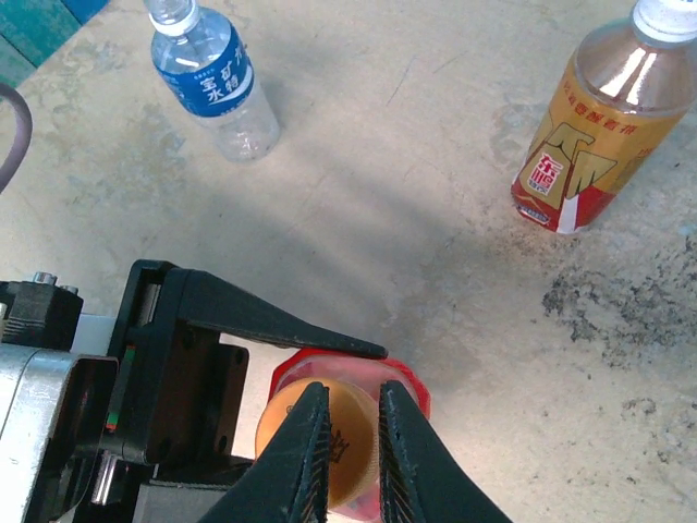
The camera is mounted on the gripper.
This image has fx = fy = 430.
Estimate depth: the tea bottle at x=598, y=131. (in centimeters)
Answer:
22.8 cm
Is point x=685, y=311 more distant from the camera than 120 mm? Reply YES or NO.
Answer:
YES
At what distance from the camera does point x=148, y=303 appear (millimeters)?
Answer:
159 mm
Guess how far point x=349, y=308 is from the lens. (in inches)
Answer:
13.3 in
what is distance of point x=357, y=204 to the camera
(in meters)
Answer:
0.369 m
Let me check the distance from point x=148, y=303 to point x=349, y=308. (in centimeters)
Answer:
19.6 cm
